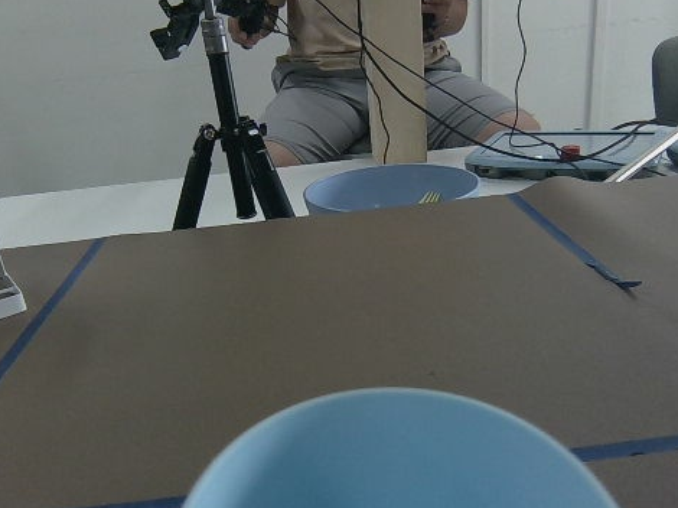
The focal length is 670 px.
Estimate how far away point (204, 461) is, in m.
0.32
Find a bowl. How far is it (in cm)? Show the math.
Location: (384, 185)
Edges: (303, 195), (477, 176)
Apparent size = √((477 − 303)² + (195 − 176)²) = 175 px
True size ≈ 19.9 cm
Distance from the camera = focal length × true size / apparent size = 670 × 19.9 / 175 = 76.2 cm
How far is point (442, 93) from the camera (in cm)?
148.8
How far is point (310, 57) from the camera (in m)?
1.59
